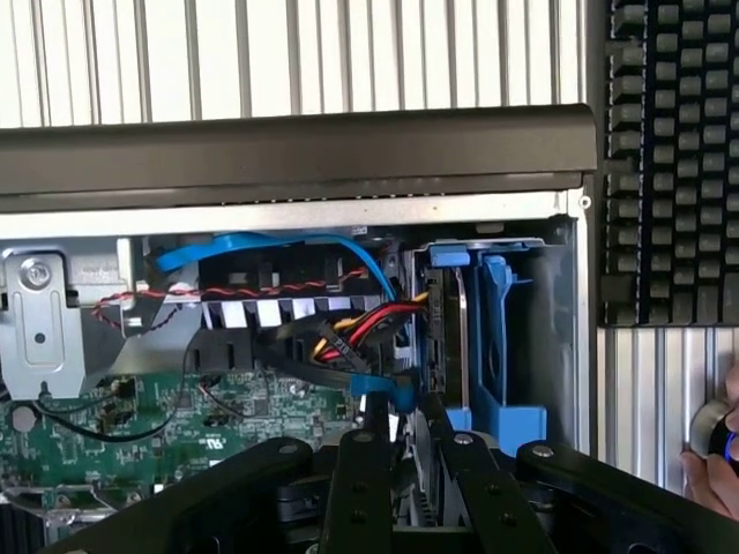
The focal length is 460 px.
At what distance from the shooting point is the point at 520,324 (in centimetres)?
25.8

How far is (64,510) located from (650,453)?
1.545ft

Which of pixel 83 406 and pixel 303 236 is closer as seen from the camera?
pixel 303 236

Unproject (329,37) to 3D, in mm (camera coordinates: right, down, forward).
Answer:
(-31, -194, 358)

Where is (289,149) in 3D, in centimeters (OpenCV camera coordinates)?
(-3.3, -5.4, 18.5)

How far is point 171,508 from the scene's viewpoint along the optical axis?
0.079 meters

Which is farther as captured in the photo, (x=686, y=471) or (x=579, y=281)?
(x=686, y=471)

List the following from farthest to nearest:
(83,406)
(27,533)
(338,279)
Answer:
(27,533) > (83,406) > (338,279)

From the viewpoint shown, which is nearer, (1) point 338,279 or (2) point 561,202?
(2) point 561,202

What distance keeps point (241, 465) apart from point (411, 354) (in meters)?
0.158

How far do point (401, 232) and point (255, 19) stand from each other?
0.255 m

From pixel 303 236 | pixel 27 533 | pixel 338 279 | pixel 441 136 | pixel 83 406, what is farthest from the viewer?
pixel 27 533

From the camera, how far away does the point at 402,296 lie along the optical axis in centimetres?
26.0

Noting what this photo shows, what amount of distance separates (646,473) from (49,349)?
0.449 m

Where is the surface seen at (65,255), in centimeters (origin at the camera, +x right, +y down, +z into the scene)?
(-17.6, -1.5, 26.0)

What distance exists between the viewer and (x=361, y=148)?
18.5 centimetres

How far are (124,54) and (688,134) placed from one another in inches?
16.95

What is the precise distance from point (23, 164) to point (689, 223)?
0.399m

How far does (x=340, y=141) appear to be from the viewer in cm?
18.5

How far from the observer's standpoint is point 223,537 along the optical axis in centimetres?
8.5

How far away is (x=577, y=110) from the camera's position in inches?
7.34

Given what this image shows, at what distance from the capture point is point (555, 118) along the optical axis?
0.186 metres

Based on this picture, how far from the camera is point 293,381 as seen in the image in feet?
1.139
